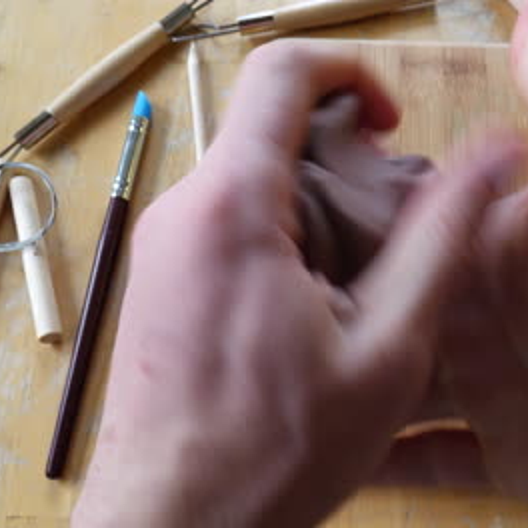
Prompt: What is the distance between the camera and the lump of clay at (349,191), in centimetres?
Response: 43.4 cm

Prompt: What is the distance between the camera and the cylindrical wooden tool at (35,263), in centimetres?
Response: 50.6 cm

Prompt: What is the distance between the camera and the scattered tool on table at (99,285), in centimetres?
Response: 50.3 cm

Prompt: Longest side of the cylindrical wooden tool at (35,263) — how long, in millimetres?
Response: 74 mm

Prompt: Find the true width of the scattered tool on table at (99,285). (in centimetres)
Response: 0.8 cm

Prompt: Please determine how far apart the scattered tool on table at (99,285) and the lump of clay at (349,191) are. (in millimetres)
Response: 140 mm

